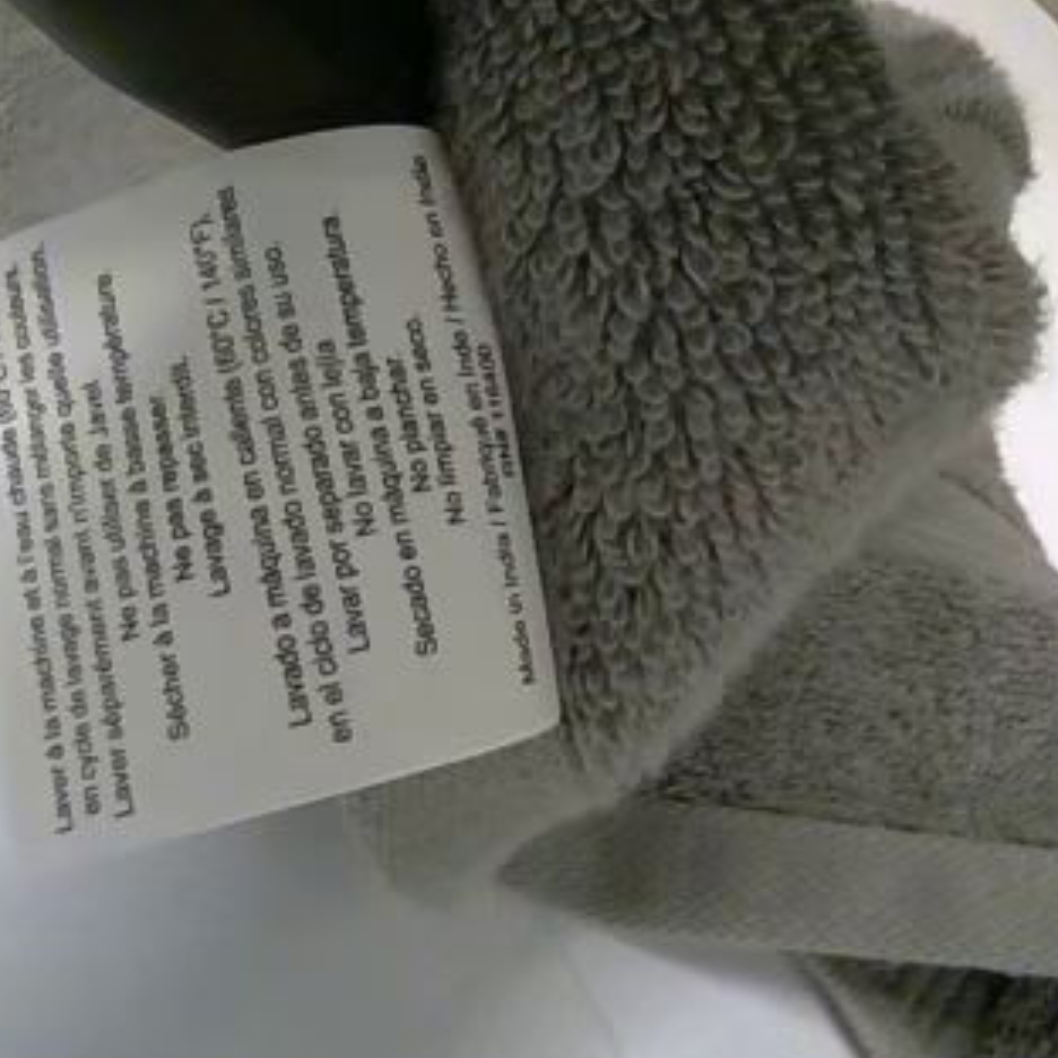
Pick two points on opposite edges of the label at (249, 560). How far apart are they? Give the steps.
Actual size ≈ 4.8 cm
Endpoints: (172, 173), (298, 801)
Size in the image = √((298 - 172)² + (801 - 173)²) = 641 px
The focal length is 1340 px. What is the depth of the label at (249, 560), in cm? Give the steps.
Distance from the camera = focal length · actual size / size in the image = 1340 · 4.8 / 641 = 10.0 cm
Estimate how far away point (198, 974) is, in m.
0.156
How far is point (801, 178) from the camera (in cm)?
9.3
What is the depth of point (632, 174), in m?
0.093
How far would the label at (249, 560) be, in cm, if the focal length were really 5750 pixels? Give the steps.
Distance from the camera = focal length · actual size / size in the image = 5750 · 4.8 / 641 = 43.1 cm
